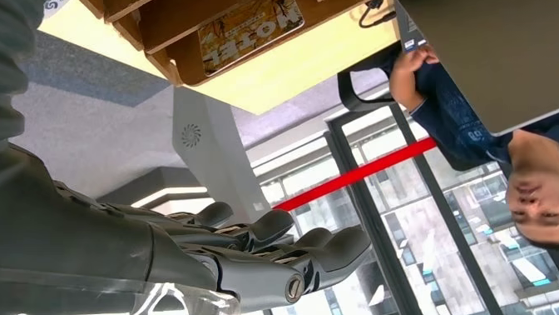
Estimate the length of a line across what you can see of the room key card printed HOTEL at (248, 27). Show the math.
Physical size ≈ 5.5 cm
Opposite edges: (201, 54), (295, 2)
Size in the image = sqrt((295 - 201)^2 + (54 - 2)^2) = 107 px
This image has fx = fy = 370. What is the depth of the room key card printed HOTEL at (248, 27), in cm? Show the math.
Depth = focal length * physical size / size in the image = 370 * 5.5 / 107 = 19.0 cm
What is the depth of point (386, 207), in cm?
351.7
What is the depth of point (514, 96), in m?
0.32
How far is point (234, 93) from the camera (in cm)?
62.7
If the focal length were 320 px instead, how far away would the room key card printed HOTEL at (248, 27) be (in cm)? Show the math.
Depth = focal length * physical size / size in the image = 320 * 5.5 / 107 = 16.4 cm
